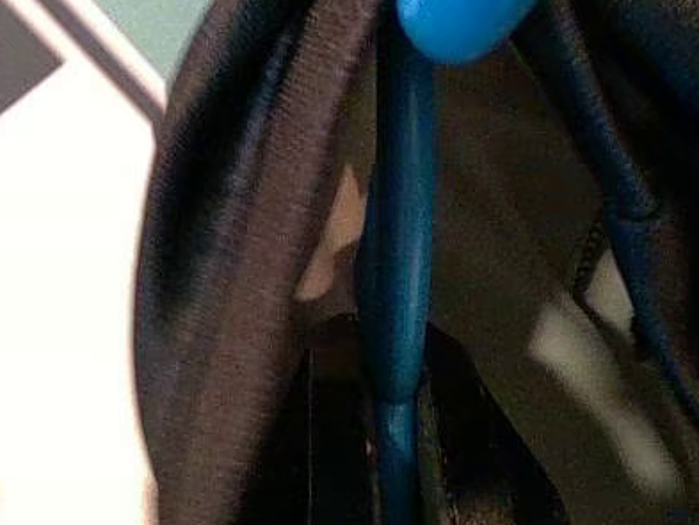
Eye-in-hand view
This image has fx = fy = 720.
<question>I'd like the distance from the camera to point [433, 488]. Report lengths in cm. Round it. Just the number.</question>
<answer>7</answer>
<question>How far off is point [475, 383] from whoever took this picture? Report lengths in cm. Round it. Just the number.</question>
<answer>8</answer>
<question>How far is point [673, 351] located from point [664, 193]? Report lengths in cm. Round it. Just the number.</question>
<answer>3</answer>
